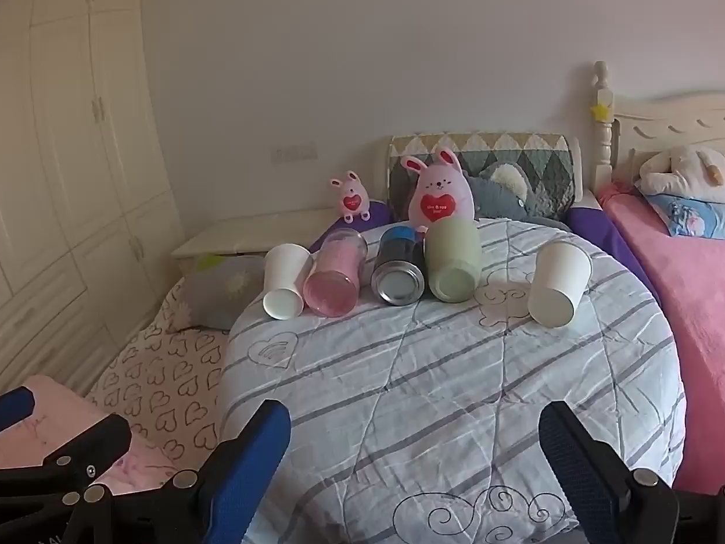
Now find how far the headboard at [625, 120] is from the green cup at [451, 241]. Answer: In the real scene, the green cup at [451, 241] and the headboard at [625, 120] are separated by 44.2 in, point to point.
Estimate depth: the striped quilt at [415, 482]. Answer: From the look of it, the striped quilt is 9.3 in from the camera.
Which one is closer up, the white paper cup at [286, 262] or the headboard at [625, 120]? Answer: Measured from the camera, the closer of the white paper cup at [286, 262] and the headboard at [625, 120] is the white paper cup.
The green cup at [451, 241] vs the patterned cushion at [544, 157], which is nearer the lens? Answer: Of the patterned cushion at [544, 157] and the green cup at [451, 241], the one nearer the lens is the green cup.
